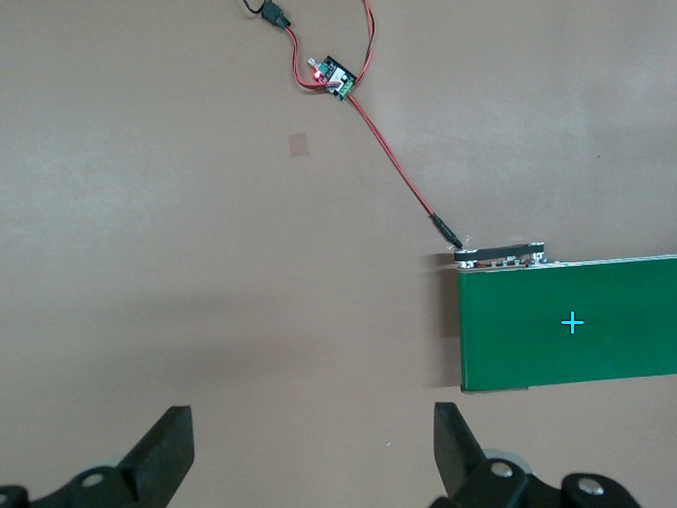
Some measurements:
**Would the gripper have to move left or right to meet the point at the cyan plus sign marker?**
right

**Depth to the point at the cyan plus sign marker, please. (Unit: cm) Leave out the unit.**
49.8

